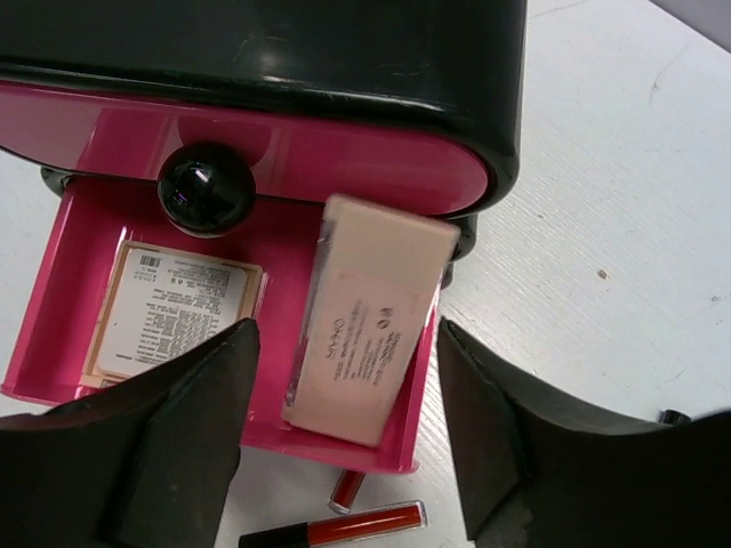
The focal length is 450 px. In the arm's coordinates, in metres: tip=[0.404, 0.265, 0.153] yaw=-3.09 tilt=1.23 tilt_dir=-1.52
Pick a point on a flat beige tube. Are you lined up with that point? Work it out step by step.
Flat beige tube: pixel (366, 331)
Where the gripper would land if it went straight down: (349, 346)
Error right in the picture ~ 0.006 m
Error up in the picture ~ 0.006 m
Picture right, in the arm's axes = (cos(yaw), sin(yaw)) = (cos(-3.09), sin(-3.09)) = (-0.999, -0.052)
Picture up, in the arm's axes = (-sin(yaw), cos(yaw)) = (0.052, -0.999)
Move = error right * picture right + error up * picture up = 0.006 * (-0.999, -0.052) + 0.006 * (0.052, -0.999) = (-0.006, -0.006) m
New position = tip + move = (0.404, 0.265) + (-0.006, -0.006) = (0.398, 0.259) m
Length of the move = sqrt((-0.006)**2 + (-0.006)**2) = 0.008 m
Lined up (within 0.02 m)? 0.008 < 0.02, so yes
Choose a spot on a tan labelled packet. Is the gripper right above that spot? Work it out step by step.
Tan labelled packet: pixel (173, 309)
Where the gripper would land if it went straight down: (349, 346)
Error right in the picture ~ -0.083 m
Error up in the picture ~ 0.021 m
Picture right, in the arm's axes = (cos(yaw), sin(yaw)) = (cos(-3.09), sin(-3.09)) = (-0.999, -0.052)
Picture up, in the arm's axes = (-sin(yaw), cos(yaw)) = (0.052, -0.999)
Move = error right * picture right + error up * picture up = -0.083 * (-0.999, -0.052) + 0.021 * (0.052, -0.999) = (0.084, -0.017) m
New position = tip + move = (0.404, 0.265) + (0.084, -0.017) = (0.488, 0.248) m
Length of the move = sqrt(0.084**2 + (-0.017)**2) = 0.086 m
Lined up (within 0.02 m)? 0.086 >= 0.02, so no
